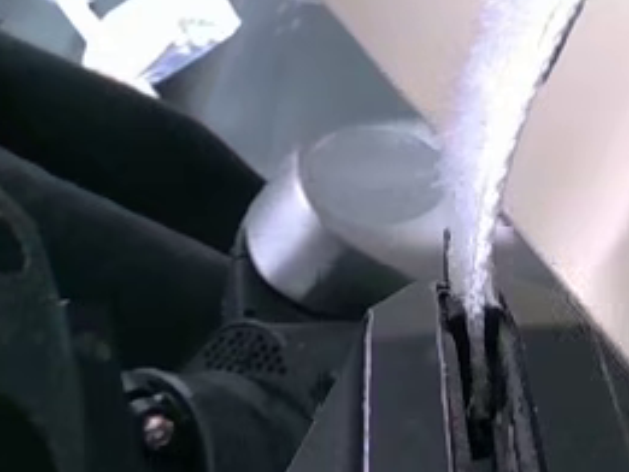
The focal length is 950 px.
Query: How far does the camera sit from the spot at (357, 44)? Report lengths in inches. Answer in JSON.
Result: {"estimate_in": 9.1}
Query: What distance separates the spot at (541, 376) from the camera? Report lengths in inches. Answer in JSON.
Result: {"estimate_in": 2.9}
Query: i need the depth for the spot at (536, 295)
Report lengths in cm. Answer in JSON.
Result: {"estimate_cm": 8.5}
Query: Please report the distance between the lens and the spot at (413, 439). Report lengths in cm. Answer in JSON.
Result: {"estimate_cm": 7.1}
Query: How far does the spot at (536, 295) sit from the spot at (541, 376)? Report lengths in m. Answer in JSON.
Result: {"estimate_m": 0.012}
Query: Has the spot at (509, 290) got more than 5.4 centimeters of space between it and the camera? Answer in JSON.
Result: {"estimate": true}
